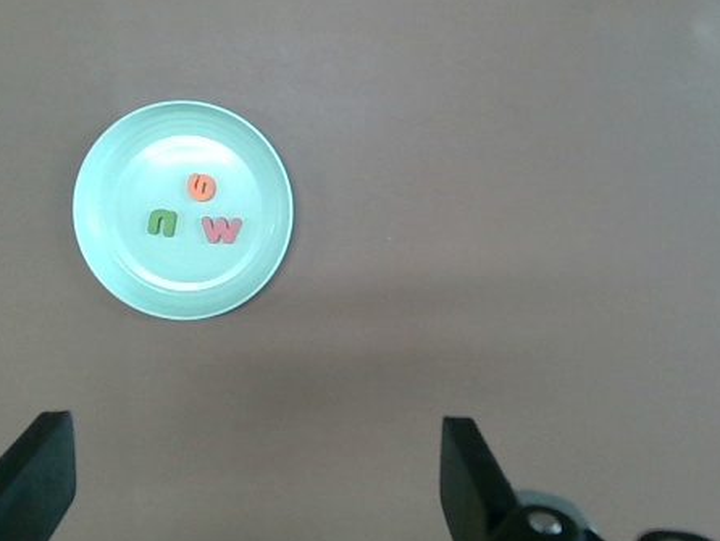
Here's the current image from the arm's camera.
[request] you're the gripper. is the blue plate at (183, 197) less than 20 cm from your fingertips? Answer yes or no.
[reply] no
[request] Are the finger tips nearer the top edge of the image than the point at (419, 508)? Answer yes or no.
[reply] yes
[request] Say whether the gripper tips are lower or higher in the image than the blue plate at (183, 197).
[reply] lower
